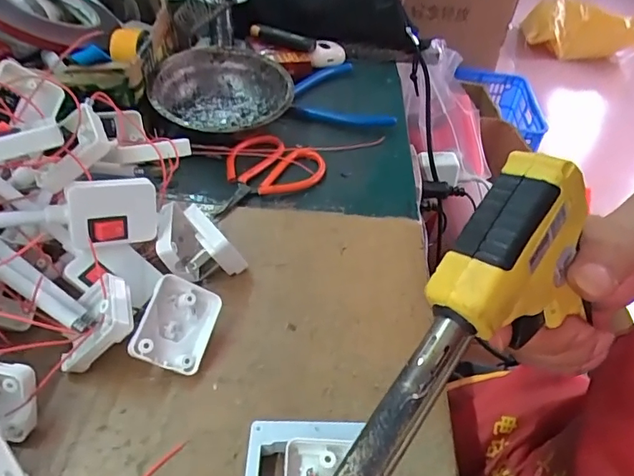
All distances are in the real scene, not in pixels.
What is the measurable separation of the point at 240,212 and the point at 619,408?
0.284 metres

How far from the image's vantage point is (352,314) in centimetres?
32.5

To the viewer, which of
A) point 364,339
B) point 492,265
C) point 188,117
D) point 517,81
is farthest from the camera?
point 517,81

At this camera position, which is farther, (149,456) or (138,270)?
(138,270)

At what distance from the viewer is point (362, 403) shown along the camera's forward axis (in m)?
0.279

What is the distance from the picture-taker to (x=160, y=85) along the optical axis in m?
0.460

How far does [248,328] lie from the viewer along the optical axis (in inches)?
12.27

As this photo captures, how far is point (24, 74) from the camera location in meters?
0.323

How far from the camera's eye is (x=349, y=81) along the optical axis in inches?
22.60

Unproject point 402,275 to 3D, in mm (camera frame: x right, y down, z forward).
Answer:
(62, 27, 351)

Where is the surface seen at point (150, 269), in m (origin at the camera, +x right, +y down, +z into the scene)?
(-0.104, 0.020, 0.316)

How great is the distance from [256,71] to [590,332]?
38.9cm

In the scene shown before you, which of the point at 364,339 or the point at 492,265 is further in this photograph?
the point at 364,339

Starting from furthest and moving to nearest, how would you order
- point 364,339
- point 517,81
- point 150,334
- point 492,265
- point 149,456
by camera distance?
point 517,81
point 364,339
point 150,334
point 149,456
point 492,265

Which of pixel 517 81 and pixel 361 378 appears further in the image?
pixel 517 81

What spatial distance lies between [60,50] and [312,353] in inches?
13.31

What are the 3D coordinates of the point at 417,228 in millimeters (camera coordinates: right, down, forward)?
(80, -7, 391)

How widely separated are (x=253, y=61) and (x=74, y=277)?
0.294 meters

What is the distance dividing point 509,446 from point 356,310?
155 millimetres

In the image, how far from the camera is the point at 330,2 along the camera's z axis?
64.1 cm

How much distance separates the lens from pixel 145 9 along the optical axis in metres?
0.566

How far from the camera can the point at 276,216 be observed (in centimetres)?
39.4

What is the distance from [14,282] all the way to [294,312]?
157 millimetres
